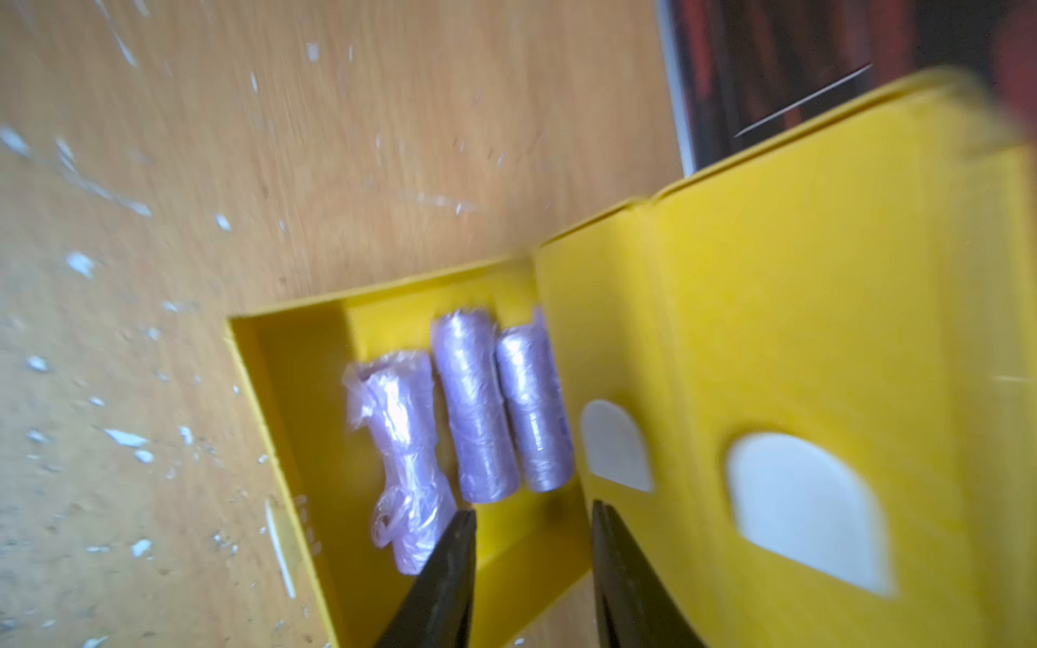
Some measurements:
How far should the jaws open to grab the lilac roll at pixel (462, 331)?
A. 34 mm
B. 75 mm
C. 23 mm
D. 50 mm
A.
